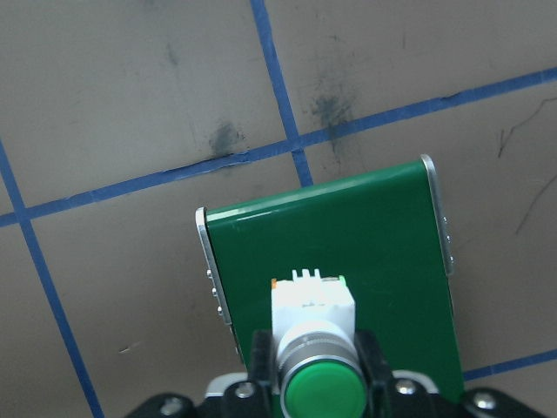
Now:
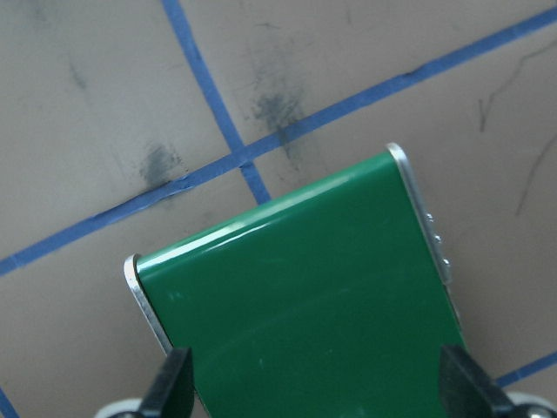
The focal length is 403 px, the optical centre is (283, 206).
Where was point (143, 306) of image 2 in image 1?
[205, 248]
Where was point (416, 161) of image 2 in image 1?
[440, 172]
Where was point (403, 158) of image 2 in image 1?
[432, 167]
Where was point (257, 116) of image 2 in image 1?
[313, 112]
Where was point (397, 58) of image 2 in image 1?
[439, 83]
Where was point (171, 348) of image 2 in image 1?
[220, 286]
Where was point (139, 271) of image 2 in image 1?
[208, 220]
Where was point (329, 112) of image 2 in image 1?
[374, 119]
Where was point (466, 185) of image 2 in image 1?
[478, 200]
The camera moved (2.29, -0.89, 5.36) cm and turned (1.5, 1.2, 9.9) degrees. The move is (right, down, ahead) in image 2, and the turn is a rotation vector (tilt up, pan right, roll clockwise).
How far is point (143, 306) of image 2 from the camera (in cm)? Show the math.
Match in image 1: (205, 248)
Lens distortion: small
Corrected for the turn = (205, 248) rotated by (-1.5, -1.2, -9.9) degrees = (205, 272)
Shift in x = 205 - 143 = 62 px
Pixels from centre = 205 - 283 = -78 px
Depth = (focal length × move right - pixels from centre × move ahead) / shift = (403 × 2.29 - (-78) × 5.36) / 62 = (922.87 - (-418.08)) / 62 = 1340.95 / 62 = 21.6 cm
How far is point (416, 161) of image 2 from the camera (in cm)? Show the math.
Match in image 1: (440, 172)
Lens distortion: small
Corrected for the turn = (440, 172) rotated by (-1.5, -1.2, -9.9) degrees = (423, 157)
Shift in x = 423 - 416 = 7 px, too small to triangulate
Estimated depth ≈ 28.2 cm
